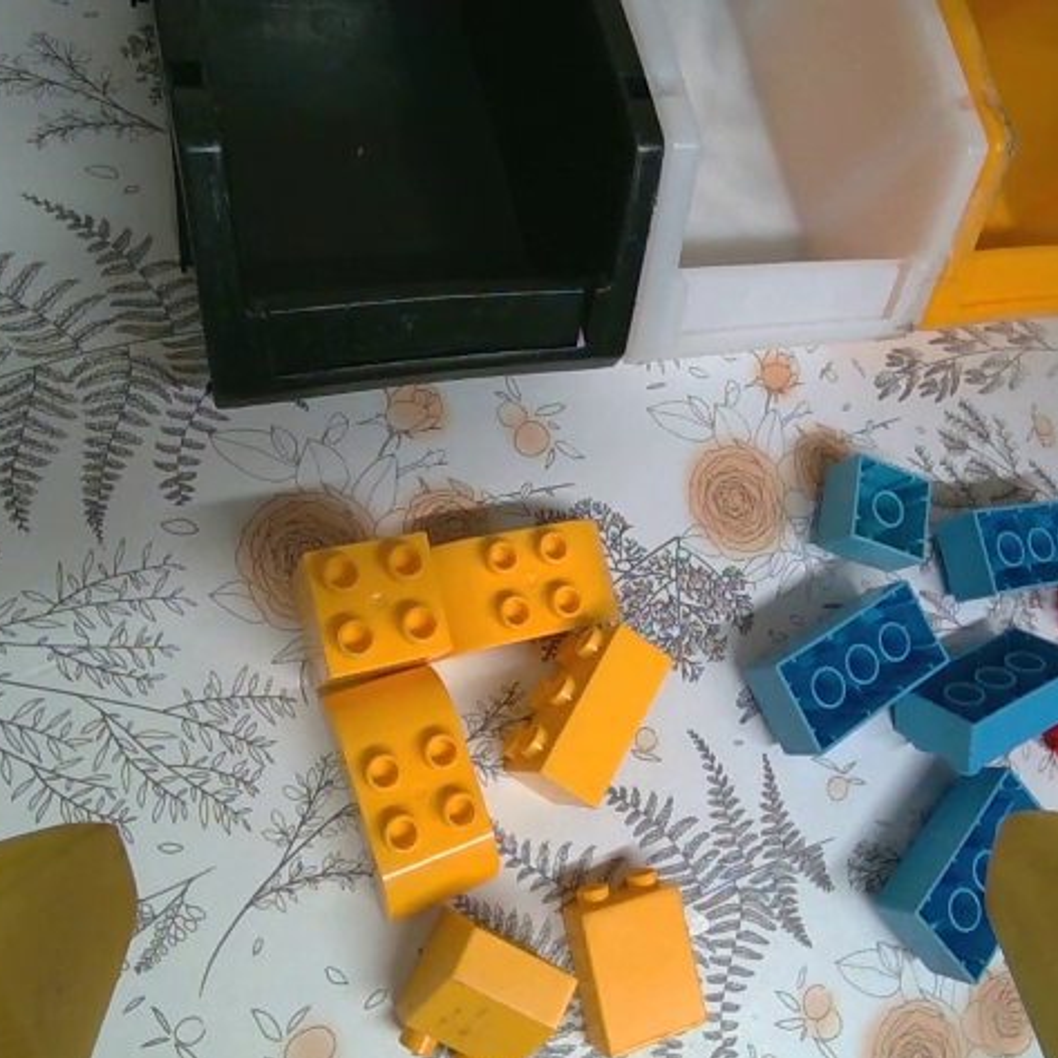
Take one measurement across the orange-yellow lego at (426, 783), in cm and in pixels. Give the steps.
Real size ≈ 3.2 cm
Edge pixels: (355, 805), (475, 769)
Apparent size = sqrt((475 - 355)^2 + (805 - 769)^2) = 125 px
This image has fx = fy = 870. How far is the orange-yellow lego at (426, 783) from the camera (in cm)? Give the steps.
Distance = focal length * real size / apparent size = 870 * 3.2 / 125 = 22.3 cm
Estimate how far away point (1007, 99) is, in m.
0.383
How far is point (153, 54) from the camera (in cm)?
26.9
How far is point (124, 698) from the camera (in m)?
0.226
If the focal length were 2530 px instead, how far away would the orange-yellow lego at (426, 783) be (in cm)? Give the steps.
Distance = focal length * real size / apparent size = 2530 * 3.2 / 125 = 64.8 cm
